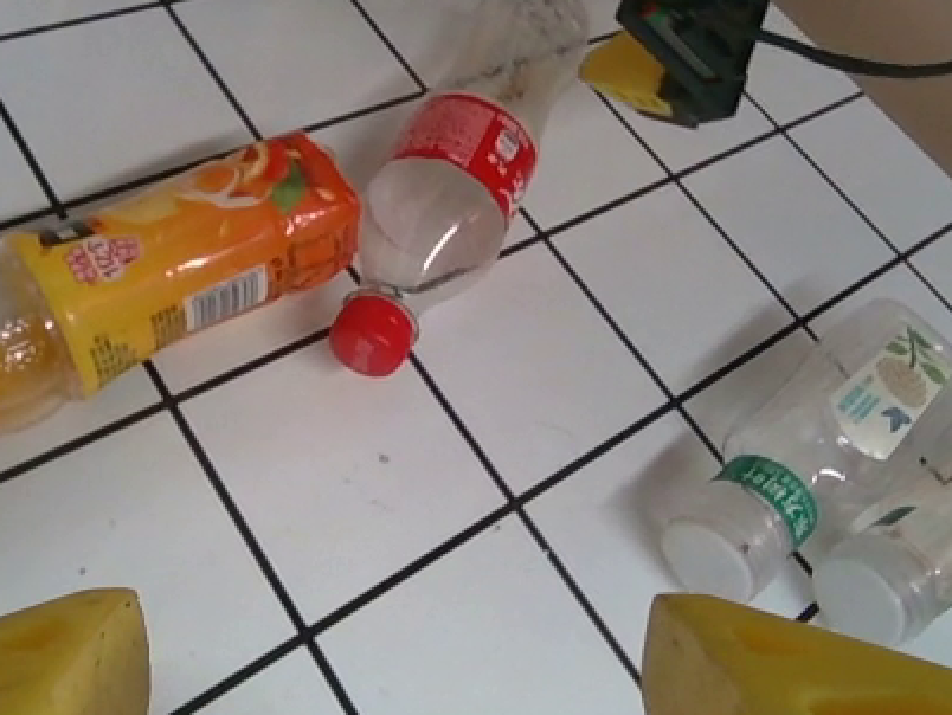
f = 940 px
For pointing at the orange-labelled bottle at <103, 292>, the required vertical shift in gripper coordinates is down.
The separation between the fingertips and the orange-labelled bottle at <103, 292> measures 0.235 m.
